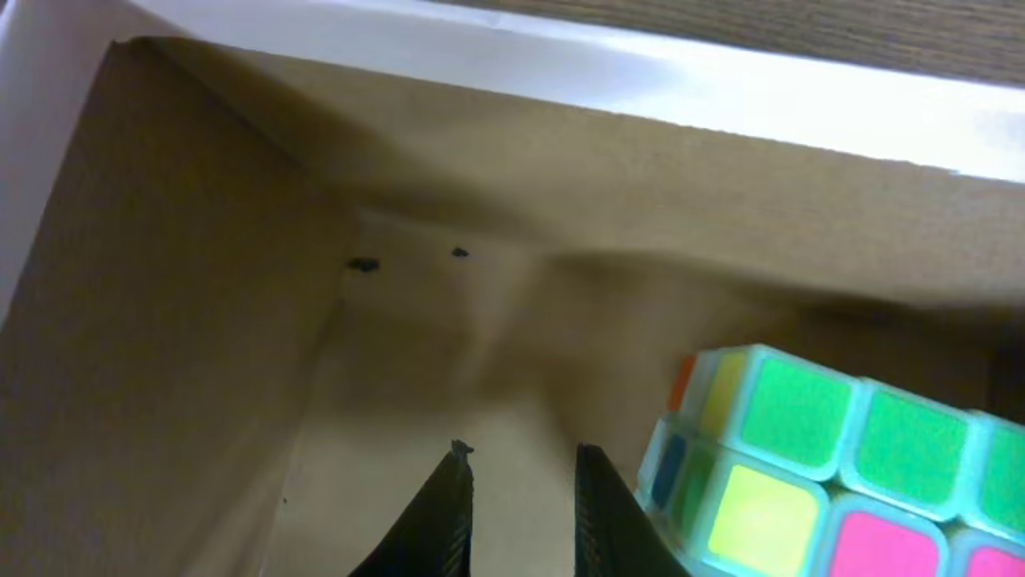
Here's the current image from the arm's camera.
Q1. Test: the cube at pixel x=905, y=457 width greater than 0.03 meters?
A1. no

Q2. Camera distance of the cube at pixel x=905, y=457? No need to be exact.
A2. about 8 centimeters

